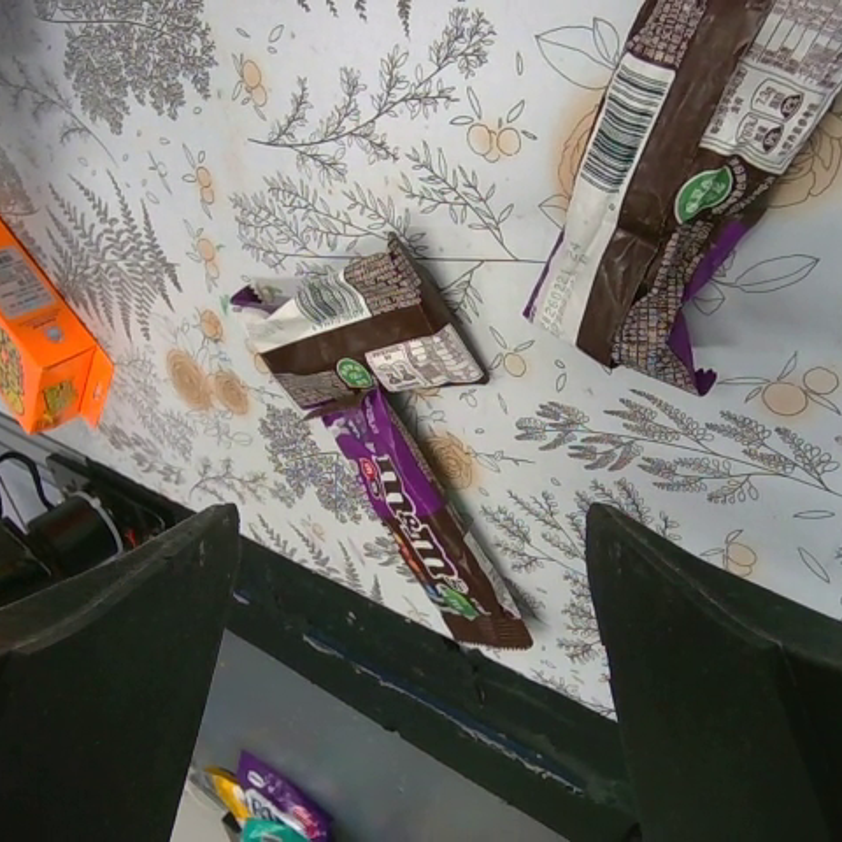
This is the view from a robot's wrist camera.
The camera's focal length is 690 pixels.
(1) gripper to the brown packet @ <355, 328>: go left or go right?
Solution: left
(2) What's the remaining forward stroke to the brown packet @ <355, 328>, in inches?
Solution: 4.6
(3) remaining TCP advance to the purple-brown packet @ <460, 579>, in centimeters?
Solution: 6.2
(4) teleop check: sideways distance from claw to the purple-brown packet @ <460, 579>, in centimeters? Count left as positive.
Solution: -2.0
